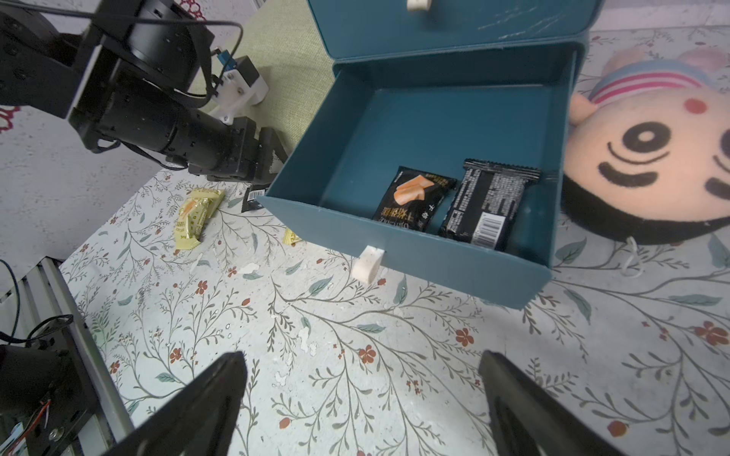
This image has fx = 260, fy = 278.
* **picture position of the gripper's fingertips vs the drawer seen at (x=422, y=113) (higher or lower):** Lower
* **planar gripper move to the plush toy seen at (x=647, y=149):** Right by 191 millimetres, up by 53 millimetres
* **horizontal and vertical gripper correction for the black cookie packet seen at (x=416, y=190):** Right by 42 millimetres, up by 19 millimetres
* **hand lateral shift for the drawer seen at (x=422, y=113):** Right by 60 millimetres
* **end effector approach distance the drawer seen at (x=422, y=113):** 221 millimetres
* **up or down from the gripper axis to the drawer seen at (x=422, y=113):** Up
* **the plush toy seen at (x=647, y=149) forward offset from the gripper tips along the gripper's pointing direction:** 113 millimetres
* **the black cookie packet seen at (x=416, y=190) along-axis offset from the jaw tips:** 129 millimetres
